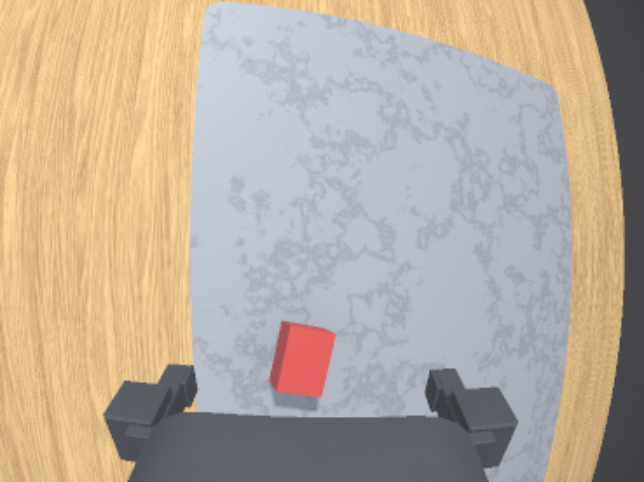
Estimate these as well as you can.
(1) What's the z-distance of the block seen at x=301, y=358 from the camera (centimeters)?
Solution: about 23.6 cm
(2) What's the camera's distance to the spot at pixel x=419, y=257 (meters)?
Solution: about 0.295 m
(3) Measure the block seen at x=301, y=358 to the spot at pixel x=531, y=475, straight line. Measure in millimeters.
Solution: about 333 mm
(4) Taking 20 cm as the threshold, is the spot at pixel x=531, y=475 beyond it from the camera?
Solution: yes
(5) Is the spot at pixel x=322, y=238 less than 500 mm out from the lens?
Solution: yes
